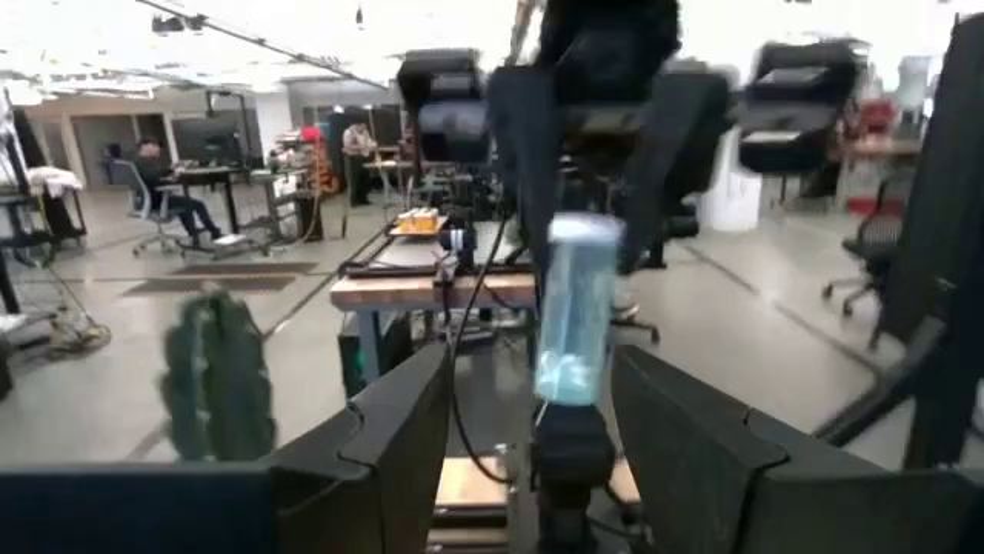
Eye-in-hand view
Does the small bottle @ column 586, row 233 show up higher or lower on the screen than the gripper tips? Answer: higher
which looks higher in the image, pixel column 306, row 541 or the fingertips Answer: the fingertips
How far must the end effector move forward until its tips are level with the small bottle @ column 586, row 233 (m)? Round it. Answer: 0.04
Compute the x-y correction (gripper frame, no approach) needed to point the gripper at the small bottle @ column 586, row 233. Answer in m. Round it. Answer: right: 0.02, up: 0.02
